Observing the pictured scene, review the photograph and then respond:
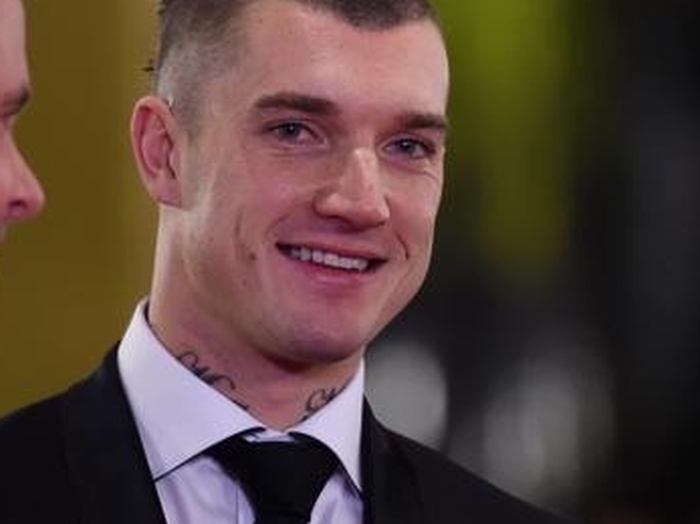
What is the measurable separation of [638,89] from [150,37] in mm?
5182

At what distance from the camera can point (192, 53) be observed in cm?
536

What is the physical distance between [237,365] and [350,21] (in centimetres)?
42

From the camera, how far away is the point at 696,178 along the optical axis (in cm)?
1350

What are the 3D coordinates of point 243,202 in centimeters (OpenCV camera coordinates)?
(-12, -7, 515)

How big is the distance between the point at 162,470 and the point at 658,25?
27.5ft

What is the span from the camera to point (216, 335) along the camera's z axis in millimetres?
5182

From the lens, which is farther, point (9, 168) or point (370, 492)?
point (370, 492)

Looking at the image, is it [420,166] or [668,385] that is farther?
[668,385]

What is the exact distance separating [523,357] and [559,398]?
16 centimetres

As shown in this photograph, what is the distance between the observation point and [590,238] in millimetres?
13261

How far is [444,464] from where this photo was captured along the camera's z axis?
5.57 meters

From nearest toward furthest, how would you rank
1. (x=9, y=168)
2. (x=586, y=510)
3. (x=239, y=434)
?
1. (x=9, y=168)
2. (x=239, y=434)
3. (x=586, y=510)

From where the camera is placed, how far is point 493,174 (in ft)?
40.9

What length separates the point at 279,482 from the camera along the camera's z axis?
505 centimetres

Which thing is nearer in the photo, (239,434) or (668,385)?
(239,434)

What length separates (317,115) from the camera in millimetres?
5155

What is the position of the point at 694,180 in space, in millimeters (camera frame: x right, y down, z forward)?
(1004, -238, 13496)

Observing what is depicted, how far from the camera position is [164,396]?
5129mm

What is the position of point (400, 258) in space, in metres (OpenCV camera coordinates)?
(0.06, 0.00, 5.22)

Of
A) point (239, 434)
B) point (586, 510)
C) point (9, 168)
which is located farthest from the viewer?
point (586, 510)

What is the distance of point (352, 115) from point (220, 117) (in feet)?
0.58

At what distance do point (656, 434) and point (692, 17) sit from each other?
1234 millimetres
